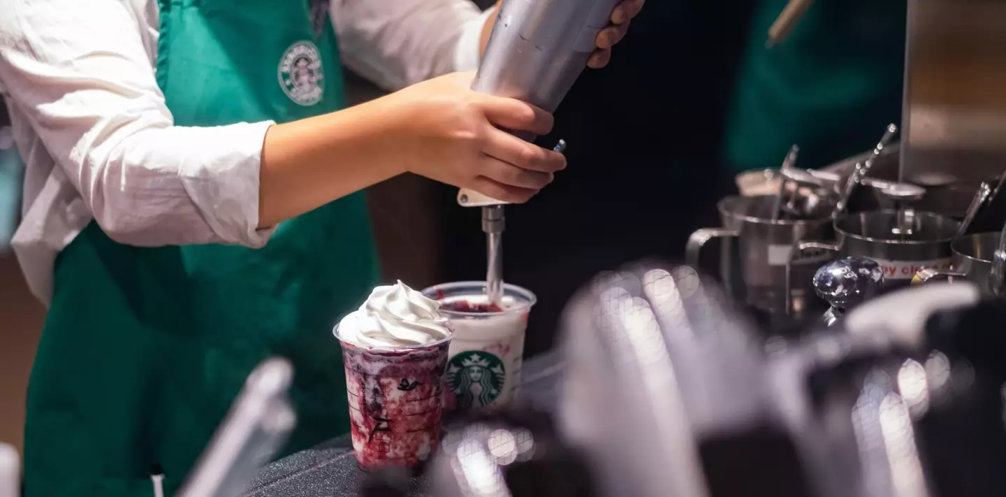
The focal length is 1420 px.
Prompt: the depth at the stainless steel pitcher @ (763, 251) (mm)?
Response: around 1460 millimeters

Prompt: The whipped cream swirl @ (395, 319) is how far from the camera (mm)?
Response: around 1151 millimeters

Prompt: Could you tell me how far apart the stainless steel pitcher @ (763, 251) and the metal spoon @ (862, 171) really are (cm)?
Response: around 15 centimeters

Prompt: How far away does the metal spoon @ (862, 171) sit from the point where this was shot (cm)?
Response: around 151 centimeters

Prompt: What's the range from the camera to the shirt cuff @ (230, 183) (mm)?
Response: around 1250 millimeters

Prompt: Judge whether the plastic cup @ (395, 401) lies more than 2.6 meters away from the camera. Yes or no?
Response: no

